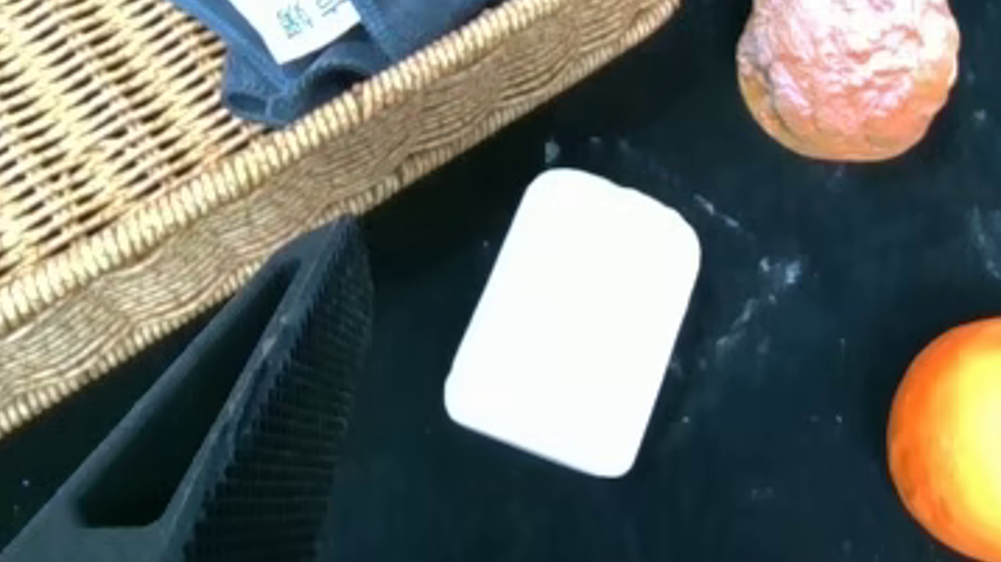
Q: Treating the image as a 2D array with row 0 at the bottom, is the white soap bar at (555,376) in a higher-numbered row than the wrinkled fruit at (848,43)?
A: No
Q: In normalised coordinates running from -1 at the left edge to +1 at the right edge, is the wrinkled fruit at (848,43)'s horizontal coordinate negative or positive?
A: Positive
Q: If someone pokes the right side of the wrinkled fruit at (848,43) from the camera's perspective, does it slide closer or farther with respect to the white soap bar?
A: Closer
Q: If you scatter-plot the objects' pixel coordinates on matplotlib's default y-up axes without inverting them, which of the white soap bar or the wrinkled fruit at (848,43) is plotted lower?
A: The wrinkled fruit
